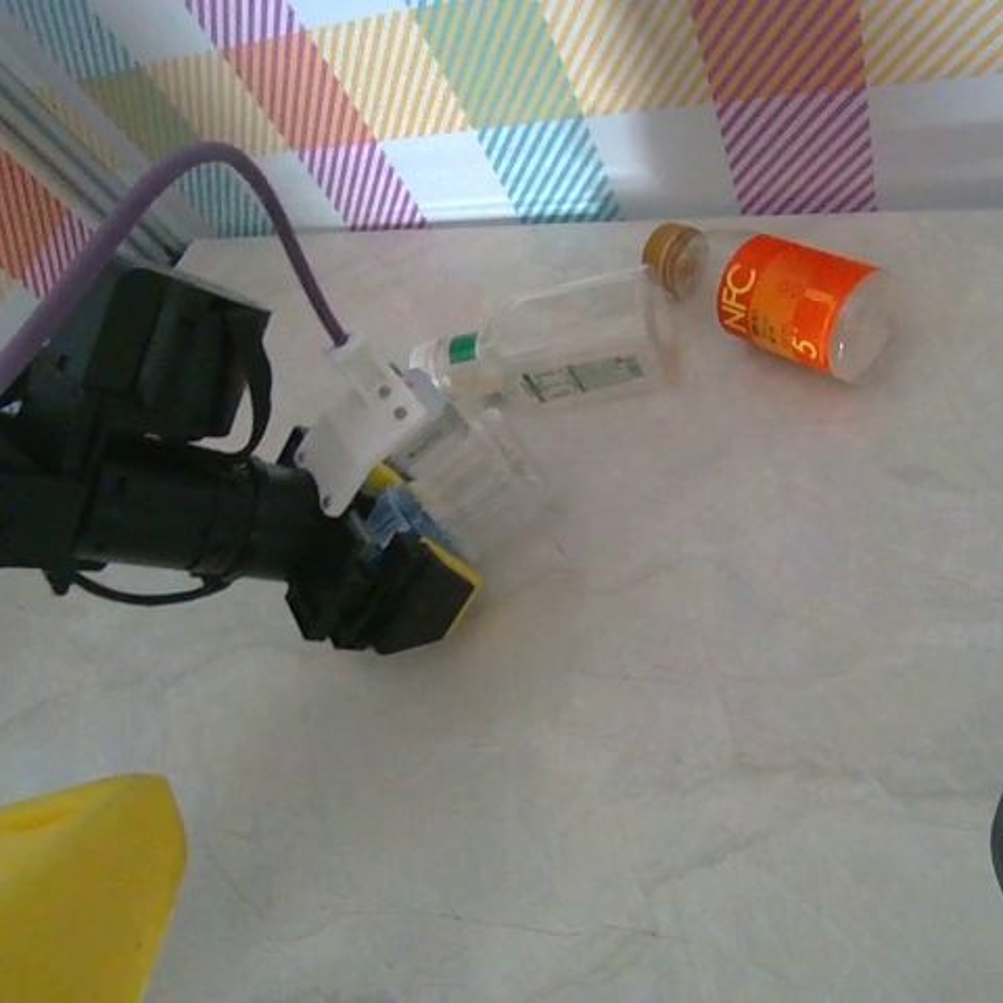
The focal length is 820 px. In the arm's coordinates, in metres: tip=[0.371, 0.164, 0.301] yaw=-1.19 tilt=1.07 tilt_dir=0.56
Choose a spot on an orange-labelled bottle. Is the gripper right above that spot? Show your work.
Orange-labelled bottle: pixel (820, 308)
Going straight down, the gripper lands at: (828, 973)
Error right in the image ~ 0.051 m
Error up in the image ~ 0.283 m
Image right, in the arm's axes = (cos(yaw), sin(yaw)) = (cos(-1.19), sin(-1.19)) = (0.372, -0.928)
Image up, in the arm's axes = (-sin(yaw), cos(yaw)) = (0.928, 0.372)
Move = error right * image right + error up * image up = 0.051 * (0.372, -0.928) + 0.283 * (0.928, 0.372) = (0.282, 0.058) m
New position = tip + move = (0.371, 0.164) + (0.282, 0.058) = (0.653, 0.222) m
Distance to move = sqrt(0.282**2 + 0.058**2) = 0.288 m
Lined up (within 0.02 m)? 0.288 >= 0.02, so no
